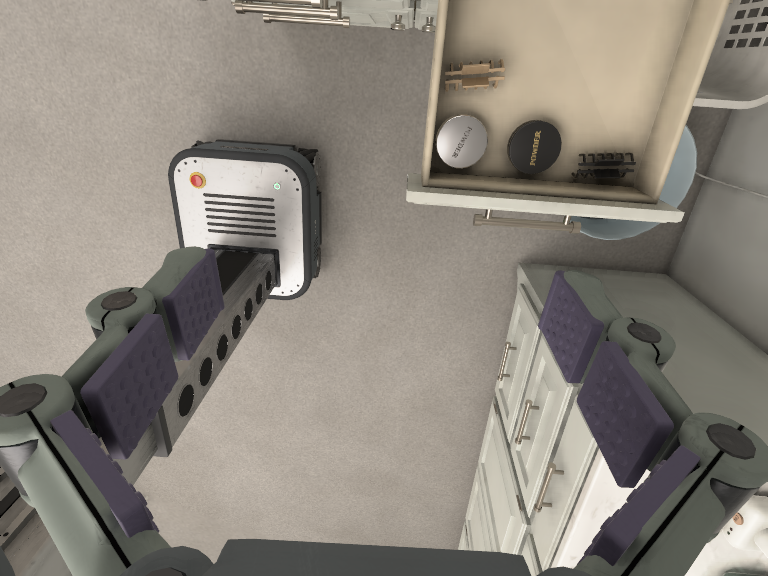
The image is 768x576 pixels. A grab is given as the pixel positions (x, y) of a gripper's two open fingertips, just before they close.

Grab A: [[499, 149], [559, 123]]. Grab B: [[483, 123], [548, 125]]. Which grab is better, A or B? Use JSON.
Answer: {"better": "A", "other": "finger_hits_object"}

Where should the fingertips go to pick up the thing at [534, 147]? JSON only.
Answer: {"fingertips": [[500, 145], [564, 136]]}

